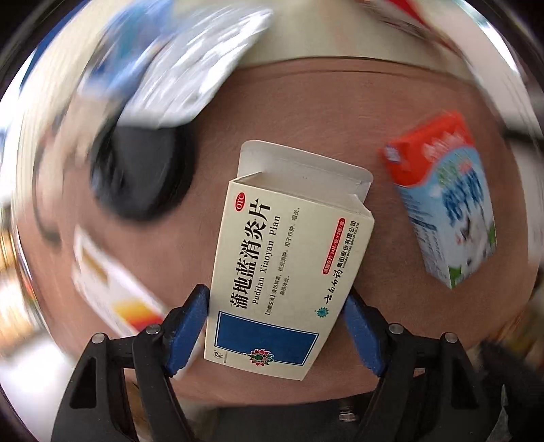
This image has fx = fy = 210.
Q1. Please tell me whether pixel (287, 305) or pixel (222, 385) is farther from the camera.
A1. pixel (222, 385)

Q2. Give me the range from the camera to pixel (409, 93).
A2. around 4.1 inches

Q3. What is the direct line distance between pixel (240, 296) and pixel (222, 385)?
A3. around 6.8 inches

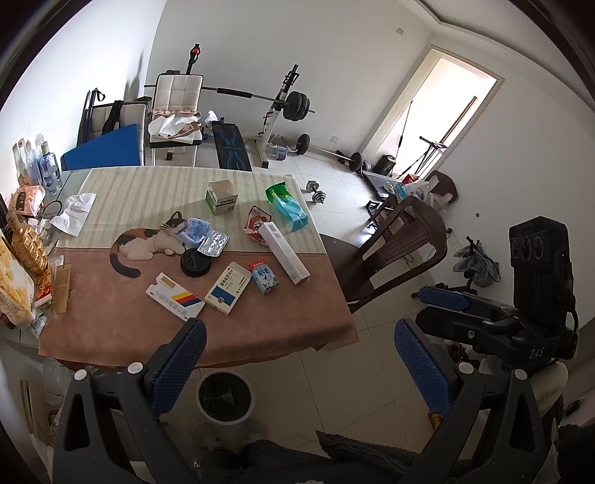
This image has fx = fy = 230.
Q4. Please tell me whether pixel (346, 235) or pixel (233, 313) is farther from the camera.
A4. pixel (346, 235)

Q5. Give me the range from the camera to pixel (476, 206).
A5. around 70.9 inches

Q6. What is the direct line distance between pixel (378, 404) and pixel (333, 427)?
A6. around 14.8 inches

